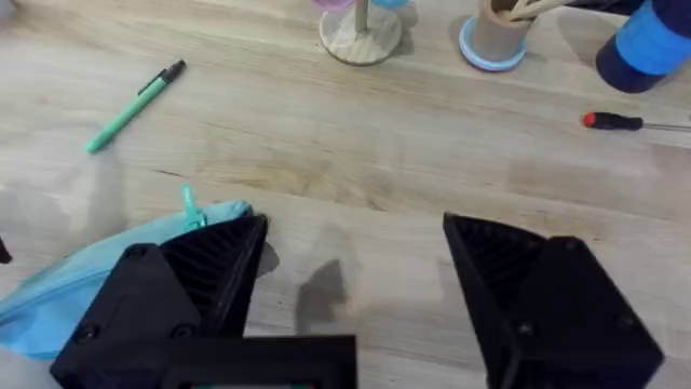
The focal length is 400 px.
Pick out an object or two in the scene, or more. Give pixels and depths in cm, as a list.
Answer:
- red-handled screwdriver (628, 121): 44.2 cm
- wooden cup (497, 34): 42.6 cm

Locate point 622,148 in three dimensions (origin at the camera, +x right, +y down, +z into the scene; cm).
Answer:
(30.7, -4.5, 44.6)

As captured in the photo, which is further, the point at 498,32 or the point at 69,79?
the point at 69,79

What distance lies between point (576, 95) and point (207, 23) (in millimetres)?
454

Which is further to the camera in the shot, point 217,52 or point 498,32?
point 217,52

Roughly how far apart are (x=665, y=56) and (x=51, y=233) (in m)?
0.656

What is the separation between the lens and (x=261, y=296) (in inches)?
15.17

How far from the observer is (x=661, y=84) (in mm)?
474

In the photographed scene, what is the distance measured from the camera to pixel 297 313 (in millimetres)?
381

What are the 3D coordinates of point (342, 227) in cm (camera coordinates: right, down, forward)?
(-0.8, 4.0, 40.9)

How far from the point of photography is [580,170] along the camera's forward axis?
1.429 feet

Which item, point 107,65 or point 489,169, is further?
point 107,65

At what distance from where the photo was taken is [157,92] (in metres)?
0.452

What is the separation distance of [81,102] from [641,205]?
0.632 m

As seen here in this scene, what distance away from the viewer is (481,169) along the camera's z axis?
0.433 metres

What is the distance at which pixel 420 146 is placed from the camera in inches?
17.36

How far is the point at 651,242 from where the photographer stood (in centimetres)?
41.1

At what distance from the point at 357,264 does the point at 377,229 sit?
0.041 m
